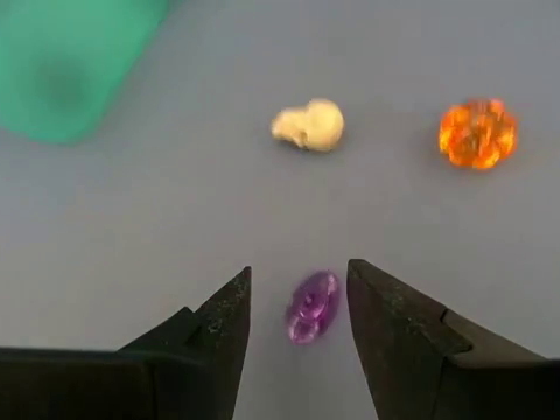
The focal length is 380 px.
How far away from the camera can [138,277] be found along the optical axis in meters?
0.132

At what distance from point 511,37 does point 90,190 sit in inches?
6.76

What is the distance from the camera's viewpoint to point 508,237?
0.401ft

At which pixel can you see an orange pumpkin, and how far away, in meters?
(477, 131), 0.127 meters

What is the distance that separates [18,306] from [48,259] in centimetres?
2.0

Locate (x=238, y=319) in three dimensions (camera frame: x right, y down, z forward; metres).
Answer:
(-0.009, 0.023, 0.078)

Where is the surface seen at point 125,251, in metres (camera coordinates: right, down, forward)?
(-0.057, 0.015, 0.135)

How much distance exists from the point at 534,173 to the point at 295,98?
0.086 m

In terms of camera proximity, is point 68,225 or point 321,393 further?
point 68,225

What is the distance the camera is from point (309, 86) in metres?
0.149

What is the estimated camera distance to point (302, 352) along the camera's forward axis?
0.117 m

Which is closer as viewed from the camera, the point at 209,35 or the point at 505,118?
the point at 505,118

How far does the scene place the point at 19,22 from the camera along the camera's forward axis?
0.180 meters

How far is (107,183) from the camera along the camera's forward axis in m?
0.146

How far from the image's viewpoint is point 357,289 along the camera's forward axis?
9.7 cm

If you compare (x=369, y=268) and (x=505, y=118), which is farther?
(x=505, y=118)

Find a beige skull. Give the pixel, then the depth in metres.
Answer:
(310, 125), 0.131 metres

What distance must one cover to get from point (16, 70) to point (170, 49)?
0.246 feet

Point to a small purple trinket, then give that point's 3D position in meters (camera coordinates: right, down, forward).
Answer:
[312, 306], at (0.010, 0.030, 0.119)

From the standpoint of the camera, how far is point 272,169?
0.140 metres
